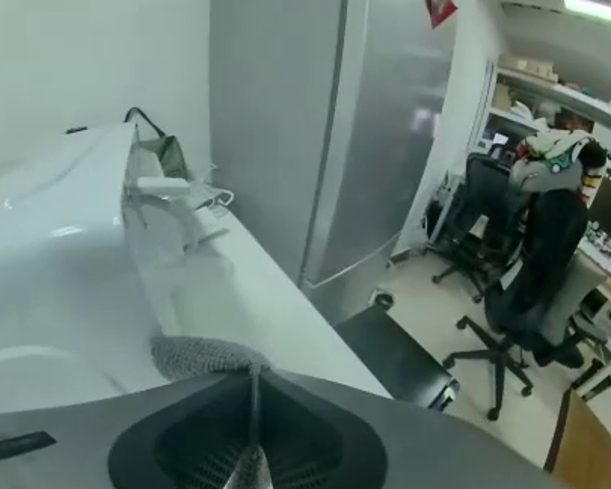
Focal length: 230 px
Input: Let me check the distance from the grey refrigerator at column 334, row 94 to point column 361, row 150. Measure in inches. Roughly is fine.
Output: 5 in
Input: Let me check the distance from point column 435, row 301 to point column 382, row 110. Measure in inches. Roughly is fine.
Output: 67 in
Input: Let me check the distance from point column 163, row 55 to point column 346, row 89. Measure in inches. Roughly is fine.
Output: 29 in
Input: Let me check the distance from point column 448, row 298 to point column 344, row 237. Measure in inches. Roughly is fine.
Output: 66 in
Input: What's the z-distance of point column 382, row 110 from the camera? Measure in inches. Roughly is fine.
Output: 17 in
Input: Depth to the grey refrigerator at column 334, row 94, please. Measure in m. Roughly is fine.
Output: 0.41 m
